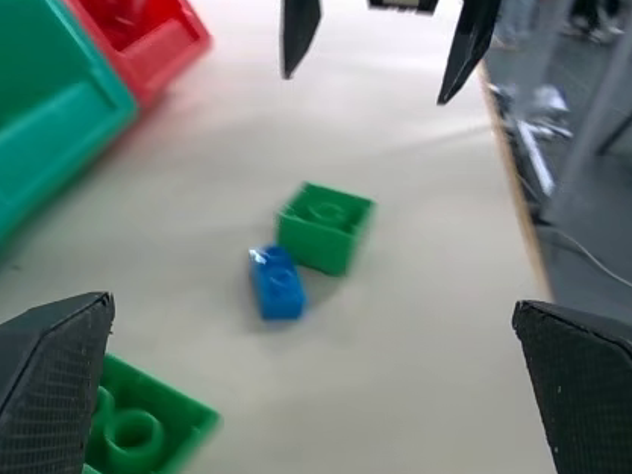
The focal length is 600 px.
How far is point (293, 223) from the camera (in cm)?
23.6
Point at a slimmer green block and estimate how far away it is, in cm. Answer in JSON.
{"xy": [149, 427], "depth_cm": 15.0}
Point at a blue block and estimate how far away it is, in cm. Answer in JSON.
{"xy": [278, 285], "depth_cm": 21.8}
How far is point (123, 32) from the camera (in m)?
0.375
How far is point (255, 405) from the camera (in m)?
0.187
